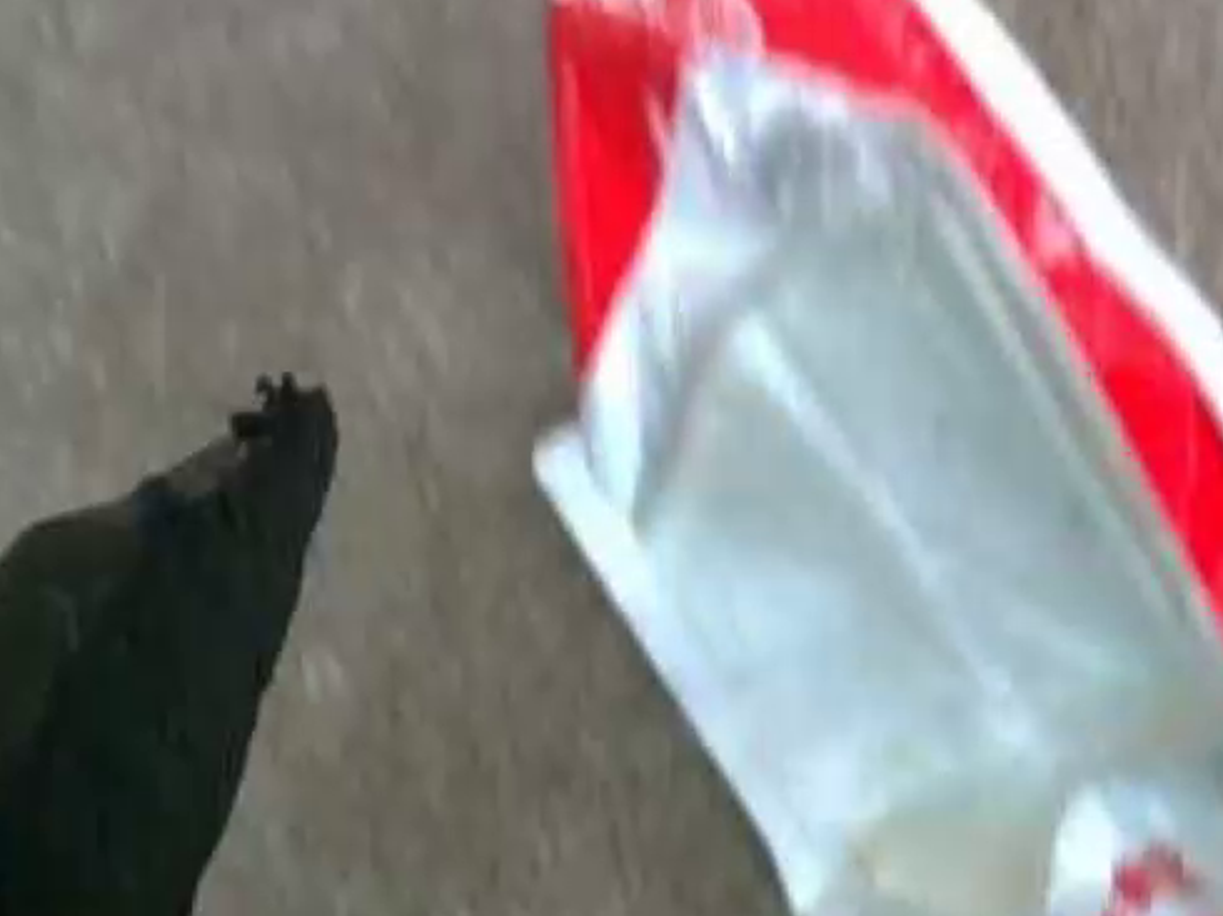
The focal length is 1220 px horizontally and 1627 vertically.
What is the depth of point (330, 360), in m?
0.171
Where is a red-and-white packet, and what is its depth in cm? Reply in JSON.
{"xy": [1034, 665], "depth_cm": 14.3}
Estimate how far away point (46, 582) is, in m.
0.086
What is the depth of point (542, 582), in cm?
17.2
